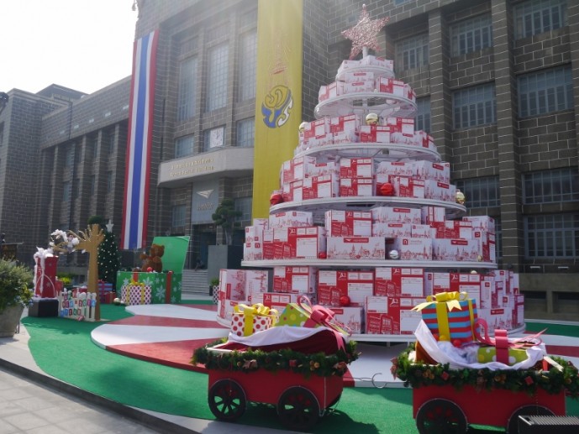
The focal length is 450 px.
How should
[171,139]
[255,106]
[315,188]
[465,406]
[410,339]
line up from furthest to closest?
[171,139] → [255,106] → [315,188] → [410,339] → [465,406]

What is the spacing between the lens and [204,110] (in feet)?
103

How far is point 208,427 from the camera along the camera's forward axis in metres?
4.40

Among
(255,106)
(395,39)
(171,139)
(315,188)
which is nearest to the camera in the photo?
(315,188)

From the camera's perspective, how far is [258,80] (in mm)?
24767

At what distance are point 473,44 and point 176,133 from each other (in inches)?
820

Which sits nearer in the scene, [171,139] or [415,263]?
[415,263]

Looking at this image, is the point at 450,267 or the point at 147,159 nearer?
the point at 450,267

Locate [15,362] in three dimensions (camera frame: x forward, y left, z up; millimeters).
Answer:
(7114, 4315, -2290)

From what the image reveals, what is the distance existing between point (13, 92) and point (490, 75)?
45473 mm

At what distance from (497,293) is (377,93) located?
4811 mm

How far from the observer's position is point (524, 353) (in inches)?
159

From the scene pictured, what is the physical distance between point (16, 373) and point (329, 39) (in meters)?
23.3

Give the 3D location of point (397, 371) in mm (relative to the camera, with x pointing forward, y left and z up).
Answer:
(4241, -1011, -1453)

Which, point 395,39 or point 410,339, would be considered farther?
point 395,39

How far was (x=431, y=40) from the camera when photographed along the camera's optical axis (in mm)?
21275

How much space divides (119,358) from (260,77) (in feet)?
64.9

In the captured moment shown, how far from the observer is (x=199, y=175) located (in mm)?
28318

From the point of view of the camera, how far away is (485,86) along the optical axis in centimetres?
2024

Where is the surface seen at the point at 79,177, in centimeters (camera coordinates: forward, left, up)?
(4205, 1956, 368)

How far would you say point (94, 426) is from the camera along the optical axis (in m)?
4.72

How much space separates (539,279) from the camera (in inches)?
671

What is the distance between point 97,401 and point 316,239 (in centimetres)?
441
